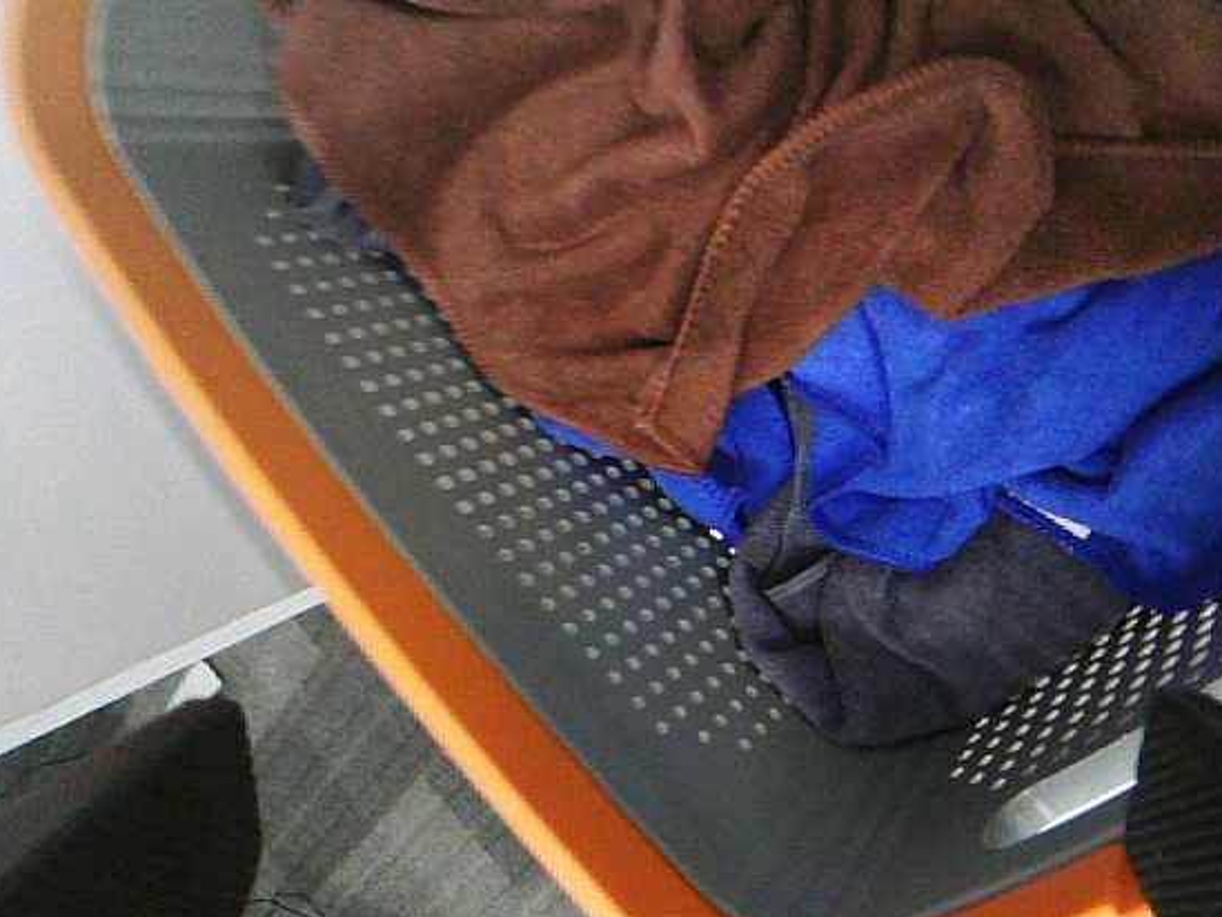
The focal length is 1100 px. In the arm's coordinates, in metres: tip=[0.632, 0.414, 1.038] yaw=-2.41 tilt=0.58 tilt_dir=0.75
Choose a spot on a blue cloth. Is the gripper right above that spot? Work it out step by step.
Blue cloth: at (1056, 426)
Spot straight below the gripper: (1138, 361)
Gap right in the picture ≈ -0.017 m
Gap up in the picture ≈ -0.020 m
Picture right, in the arm's axes = (cos(yaw), sin(yaw)) = (cos(-2.41), sin(-2.41)) = (-0.744, -0.668)
Picture up, in the arm's axes = (-sin(yaw), cos(yaw)) = (0.668, -0.744)
Move = gap right × picture right + gap up × picture up = -0.017 × (-0.744, -0.668) + (-0.020) × (0.668, -0.744) = (-0.001, 0.026) m
Goal = tip + move = (0.632, 0.414) + (-0.001, 0.026) = (0.631, 0.440) m
Distance to move = √((-0.001)² + 0.026²) = 0.026 m
Lined up (within 0.02 m)? 0.026 ≥ 0.02, so no
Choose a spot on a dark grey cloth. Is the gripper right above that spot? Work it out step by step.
Dark grey cloth: at (922, 635)
Spot straight below the gripper: (1138, 361)
Gap right in the picture ≈ -0.049 m
Gap up in the picture ≈ -0.098 m
Picture right, in the arm's axes = (cos(yaw), sin(yaw)) = (cos(-2.41), sin(-2.41)) = (-0.744, -0.668)
Picture up, in the arm's axes = (-sin(yaw), cos(yaw)) = (0.668, -0.744)
Move = gap right × picture right + gap up × picture up = -0.049 × (-0.744, -0.668) + (-0.098) × (0.668, -0.744) = (-0.029, 0.106) m
Goal = tip + move = (0.632, 0.414) + (-0.029, 0.106) = (0.603, 0.520) m
Distance to move = √((-0.029)² + 0.106²) = 0.110 m
Lined up (within 0.02 m)? 0.110 ≥ 0.02, so no
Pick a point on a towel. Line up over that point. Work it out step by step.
Towel: at (657, 201)
Spot straight below the gripper: (1138, 361)
Gap right in the picture ≈ -0.146 m
Gap up in the picture ≈ 0.030 m
Picture right, in the arm's axes = (cos(yaw), sin(yaw)) = (cos(-2.41), sin(-2.41)) = (-0.744, -0.668)
Picture up, in the arm's axes = (-sin(yaw), cos(yaw)) = (0.668, -0.744)
Move = gap right × picture right + gap up × picture up = -0.146 × (-0.744, -0.668) + 0.030 × (0.668, -0.744) = (0.129, 0.075) m
Goal = tip + move = (0.632, 0.414) + (0.129, 0.075) = (0.761, 0.489) m
Distance to move = √(0.129² + 0.075²) = 0.149 m
Lined up to begin with (within 0.02 m)? 0.149 ≥ 0.02, so no
